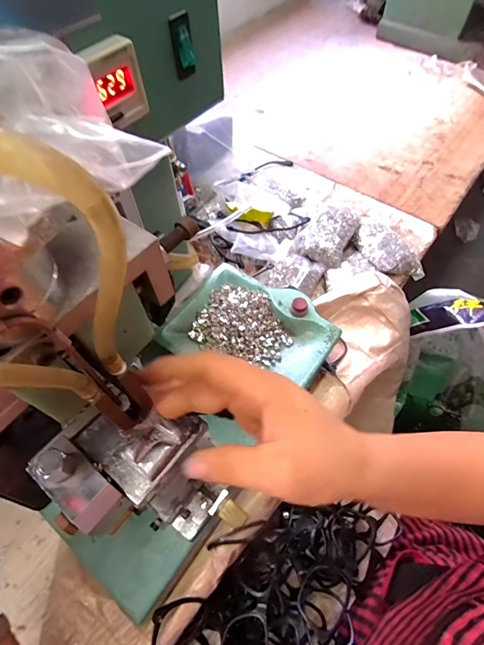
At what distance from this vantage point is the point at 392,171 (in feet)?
2.581

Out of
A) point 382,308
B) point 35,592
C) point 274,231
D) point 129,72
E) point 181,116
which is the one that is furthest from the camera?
point 274,231

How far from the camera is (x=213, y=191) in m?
0.622

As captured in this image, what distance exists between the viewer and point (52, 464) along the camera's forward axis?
229 millimetres

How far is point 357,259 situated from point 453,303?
15.4 centimetres

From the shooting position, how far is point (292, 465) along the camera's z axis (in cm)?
18.1

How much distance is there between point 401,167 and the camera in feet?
2.649

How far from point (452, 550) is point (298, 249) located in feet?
1.488

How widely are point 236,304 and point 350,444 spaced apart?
0.900 ft

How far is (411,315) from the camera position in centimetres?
55.2

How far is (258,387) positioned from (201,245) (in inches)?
16.68

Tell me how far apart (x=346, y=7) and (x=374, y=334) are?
769 millimetres

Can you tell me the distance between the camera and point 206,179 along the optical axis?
24.19 inches

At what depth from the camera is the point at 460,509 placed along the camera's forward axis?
0.882ft

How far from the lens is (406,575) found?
1.161 feet

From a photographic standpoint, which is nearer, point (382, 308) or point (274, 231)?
point (382, 308)

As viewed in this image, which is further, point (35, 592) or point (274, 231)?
point (274, 231)

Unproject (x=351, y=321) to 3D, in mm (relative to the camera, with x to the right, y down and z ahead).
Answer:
(158, -1, 508)

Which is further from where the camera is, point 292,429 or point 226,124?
point 226,124

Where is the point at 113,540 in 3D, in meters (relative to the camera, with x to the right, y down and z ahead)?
(-0.123, 0.208, 0.335)

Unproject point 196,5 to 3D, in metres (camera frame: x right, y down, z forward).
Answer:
(-0.026, -0.181, 0.200)

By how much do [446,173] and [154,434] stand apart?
0.918m

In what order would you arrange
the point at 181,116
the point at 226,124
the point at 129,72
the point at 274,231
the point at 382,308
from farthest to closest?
the point at 226,124
the point at 274,231
the point at 382,308
the point at 181,116
the point at 129,72
